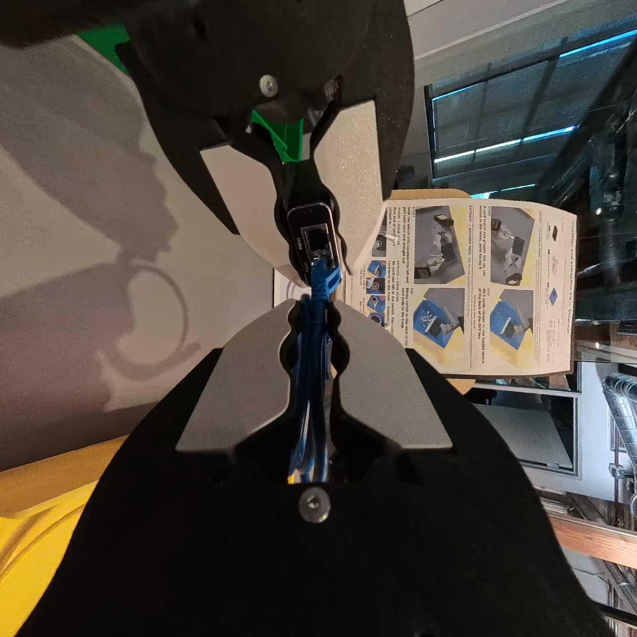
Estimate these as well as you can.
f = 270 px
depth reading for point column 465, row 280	431 millimetres.
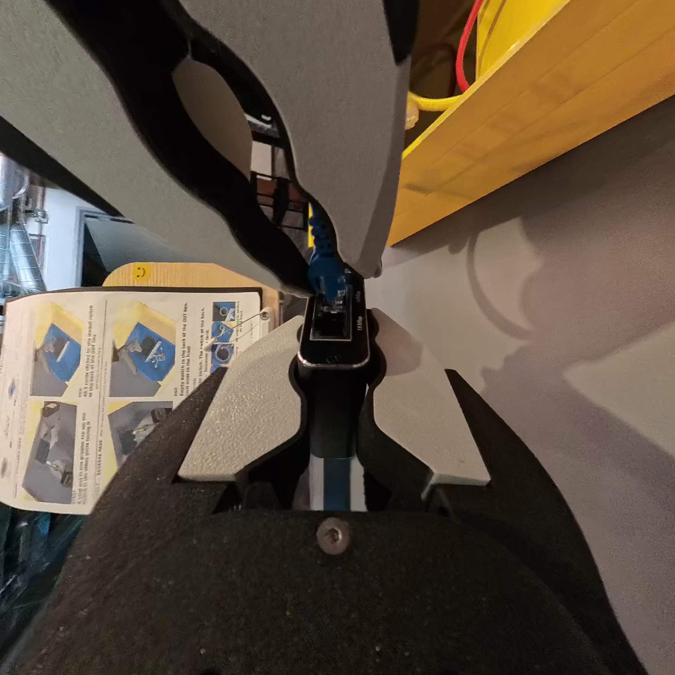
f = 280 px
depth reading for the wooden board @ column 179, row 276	386 millimetres.
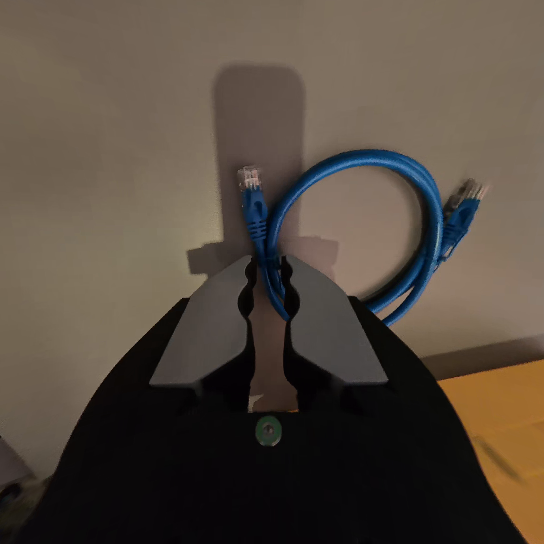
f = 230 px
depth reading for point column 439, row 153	140 millimetres.
